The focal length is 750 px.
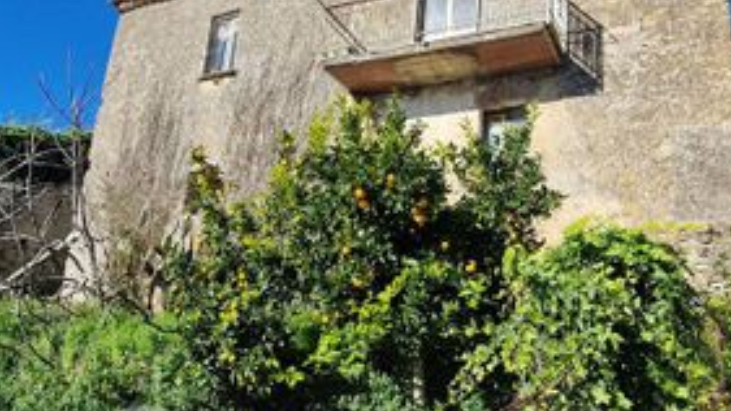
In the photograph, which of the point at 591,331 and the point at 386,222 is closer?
the point at 591,331

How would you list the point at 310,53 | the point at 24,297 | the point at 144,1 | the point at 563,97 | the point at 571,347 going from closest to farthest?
the point at 571,347 → the point at 24,297 → the point at 563,97 → the point at 310,53 → the point at 144,1

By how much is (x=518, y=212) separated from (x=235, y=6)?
8.33 metres

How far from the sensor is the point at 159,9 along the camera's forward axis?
1509cm

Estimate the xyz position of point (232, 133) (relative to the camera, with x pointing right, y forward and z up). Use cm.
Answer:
(-239, 1317, 129)

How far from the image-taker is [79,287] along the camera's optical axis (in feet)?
22.7

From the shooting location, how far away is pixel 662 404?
3134mm

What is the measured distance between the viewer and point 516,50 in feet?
33.5

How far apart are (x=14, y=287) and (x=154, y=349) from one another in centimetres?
276

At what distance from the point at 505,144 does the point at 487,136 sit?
101 inches

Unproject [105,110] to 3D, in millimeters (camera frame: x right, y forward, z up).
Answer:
(-5355, 14995, 1959)

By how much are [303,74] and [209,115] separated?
2.04m

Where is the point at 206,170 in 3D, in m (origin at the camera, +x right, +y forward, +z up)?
(-1.83, 8.44, 0.41)

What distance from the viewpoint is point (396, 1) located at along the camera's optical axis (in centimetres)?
1152

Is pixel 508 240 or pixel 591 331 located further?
pixel 508 240

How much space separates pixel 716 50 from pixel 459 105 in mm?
3381

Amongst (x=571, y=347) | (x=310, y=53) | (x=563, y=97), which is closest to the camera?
(x=571, y=347)

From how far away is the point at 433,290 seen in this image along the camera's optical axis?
7.24 meters

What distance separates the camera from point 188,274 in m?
7.83

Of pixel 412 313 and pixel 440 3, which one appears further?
pixel 440 3

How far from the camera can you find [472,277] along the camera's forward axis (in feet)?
24.2

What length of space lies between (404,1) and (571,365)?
30.2 ft

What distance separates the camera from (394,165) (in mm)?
7637
